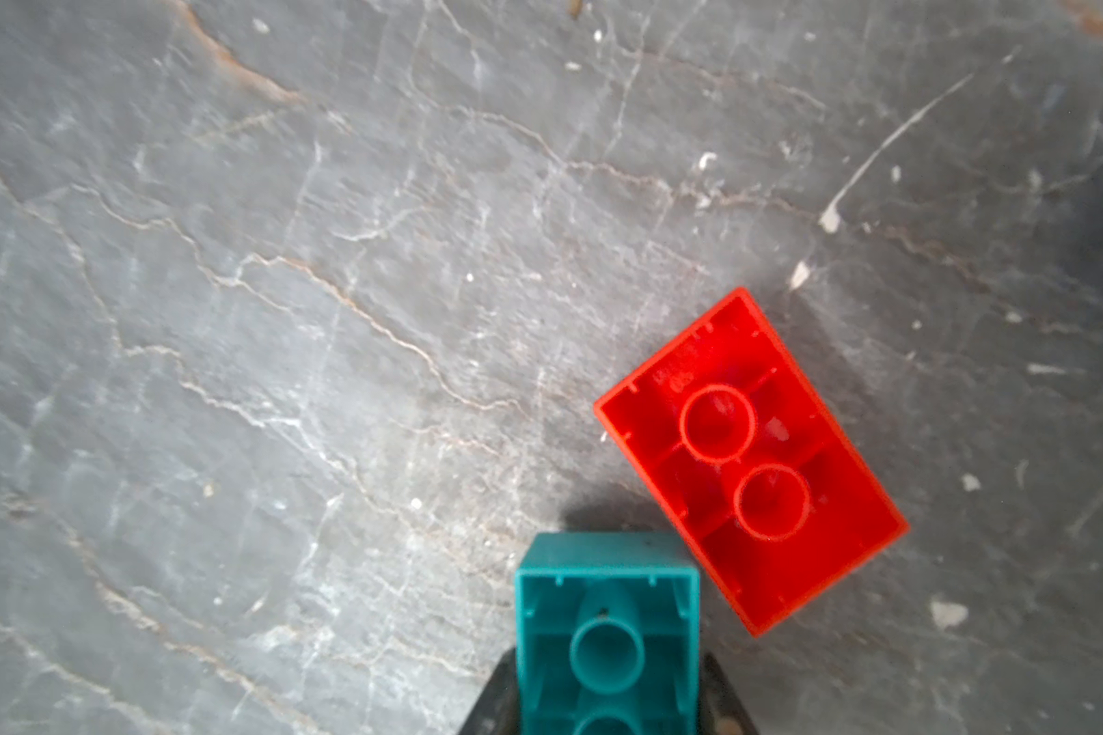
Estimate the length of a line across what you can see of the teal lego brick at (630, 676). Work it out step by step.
Real span ≈ 3.0 cm
Opposite edges: (518, 676), (698, 676)
Span in the image = 698 − 518 = 180 px
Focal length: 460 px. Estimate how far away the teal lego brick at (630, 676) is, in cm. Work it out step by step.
Distance = focal length × real span ÷ span in the image = 460 × 3.0 ÷ 180 = 7.7 cm
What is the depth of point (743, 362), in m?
0.081
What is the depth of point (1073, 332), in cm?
9.4
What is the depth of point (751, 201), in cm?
9.6
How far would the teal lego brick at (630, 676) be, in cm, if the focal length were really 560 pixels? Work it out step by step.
Distance = focal length × real span ÷ span in the image = 560 × 3.0 ÷ 180 = 9.3 cm
